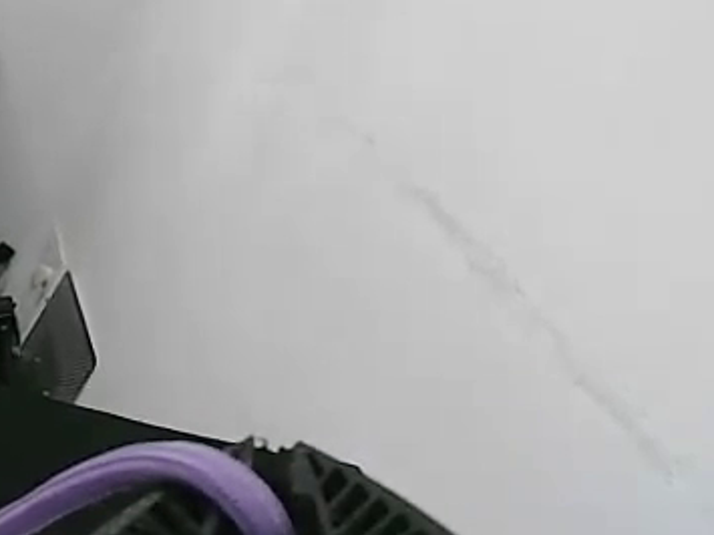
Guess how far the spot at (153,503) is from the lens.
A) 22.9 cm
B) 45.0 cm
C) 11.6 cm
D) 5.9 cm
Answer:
C
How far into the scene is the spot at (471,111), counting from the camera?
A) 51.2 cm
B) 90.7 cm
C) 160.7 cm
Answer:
B
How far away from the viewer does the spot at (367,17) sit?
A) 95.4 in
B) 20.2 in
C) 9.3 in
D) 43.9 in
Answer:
D
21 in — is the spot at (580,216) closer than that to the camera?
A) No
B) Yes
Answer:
A
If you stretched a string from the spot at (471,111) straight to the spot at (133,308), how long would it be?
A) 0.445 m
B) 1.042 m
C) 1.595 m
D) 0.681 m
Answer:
D
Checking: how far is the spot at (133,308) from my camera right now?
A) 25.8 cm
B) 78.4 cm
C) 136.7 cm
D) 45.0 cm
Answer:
C
